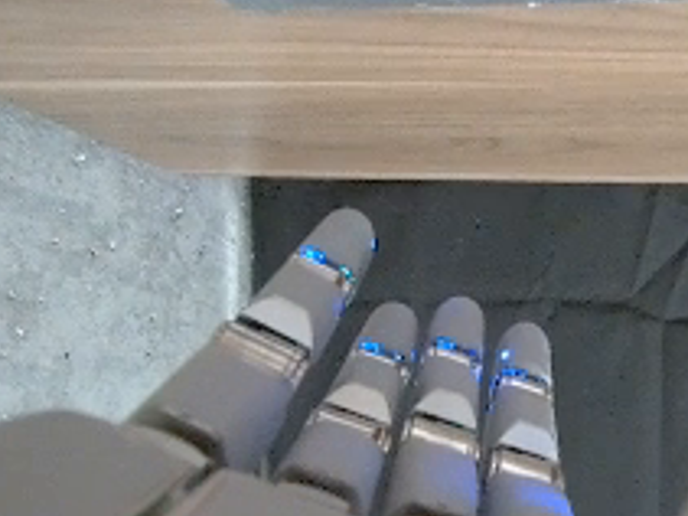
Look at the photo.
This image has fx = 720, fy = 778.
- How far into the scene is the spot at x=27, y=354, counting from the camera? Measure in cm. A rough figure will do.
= 54
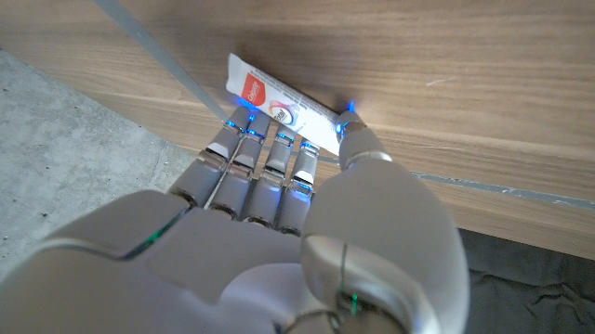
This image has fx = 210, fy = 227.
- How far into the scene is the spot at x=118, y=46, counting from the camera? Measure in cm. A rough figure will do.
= 15
